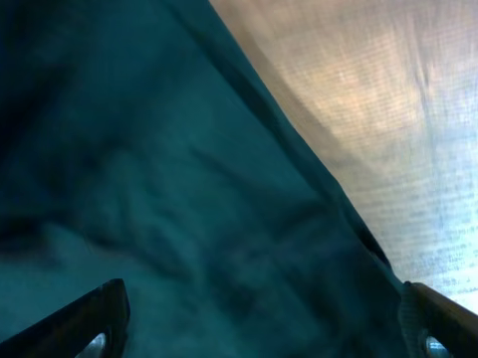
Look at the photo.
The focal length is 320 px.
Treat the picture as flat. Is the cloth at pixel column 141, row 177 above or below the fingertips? The cloth at pixel column 141, row 177 appears above the fingertips in the picture.
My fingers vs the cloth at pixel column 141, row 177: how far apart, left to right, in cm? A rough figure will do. 6 cm left, roughly.
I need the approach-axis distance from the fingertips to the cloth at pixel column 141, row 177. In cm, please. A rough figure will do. Close to 7 cm.
